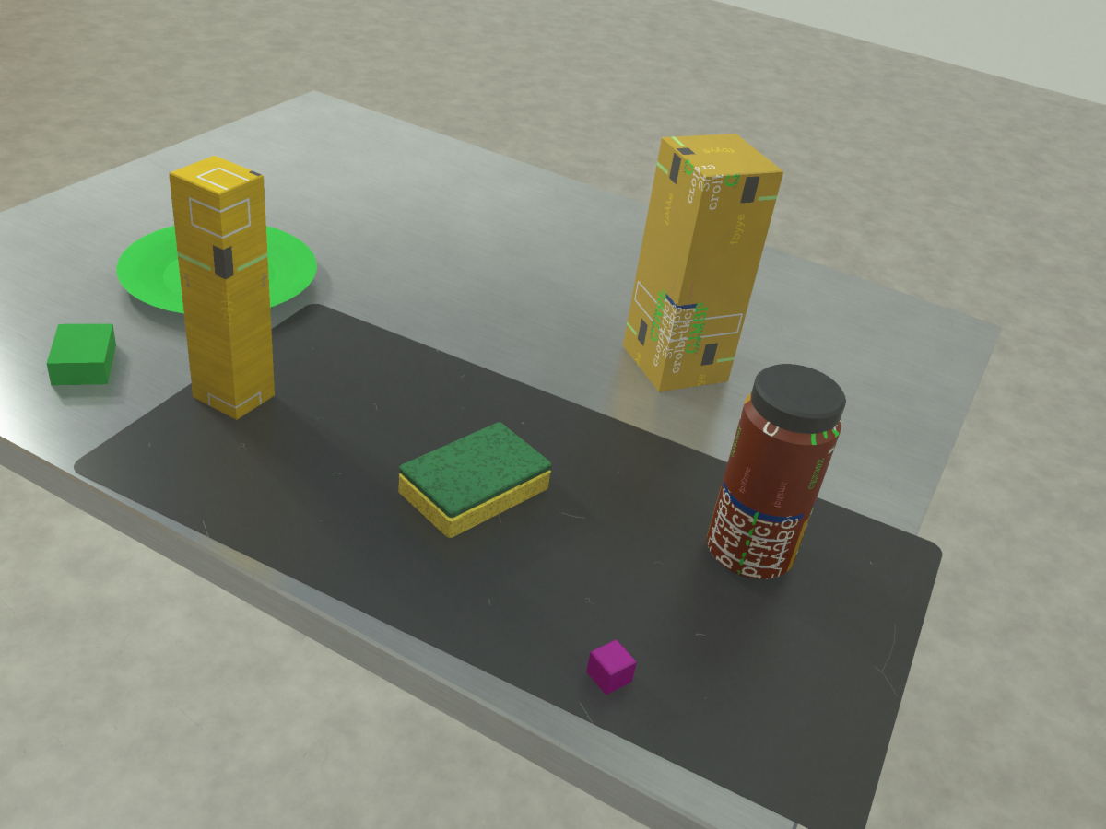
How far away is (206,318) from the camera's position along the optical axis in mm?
734

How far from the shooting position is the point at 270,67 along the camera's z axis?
366.4 centimetres

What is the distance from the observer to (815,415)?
62.1 centimetres

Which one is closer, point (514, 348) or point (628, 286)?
point (514, 348)

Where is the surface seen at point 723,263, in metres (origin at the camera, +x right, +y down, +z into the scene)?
(0.131, -0.116, 0.810)

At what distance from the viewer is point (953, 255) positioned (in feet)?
10.179

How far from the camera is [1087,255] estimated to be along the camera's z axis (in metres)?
3.212

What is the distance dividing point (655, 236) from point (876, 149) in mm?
3172

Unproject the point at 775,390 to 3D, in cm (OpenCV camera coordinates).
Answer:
(13.4, -1.5, 63.7)

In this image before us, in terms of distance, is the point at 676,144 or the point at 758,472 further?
the point at 676,144

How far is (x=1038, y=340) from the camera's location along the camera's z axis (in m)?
2.755

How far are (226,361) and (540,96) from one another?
3201 millimetres

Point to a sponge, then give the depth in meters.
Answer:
(474, 478), 0.715 meters

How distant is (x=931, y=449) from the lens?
2.785 ft

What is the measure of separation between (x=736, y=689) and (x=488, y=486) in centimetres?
20.8

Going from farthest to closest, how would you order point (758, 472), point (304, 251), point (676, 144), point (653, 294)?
point (304, 251)
point (653, 294)
point (676, 144)
point (758, 472)

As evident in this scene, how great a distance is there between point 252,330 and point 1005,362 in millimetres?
2327

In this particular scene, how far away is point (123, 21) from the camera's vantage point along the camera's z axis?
3858mm
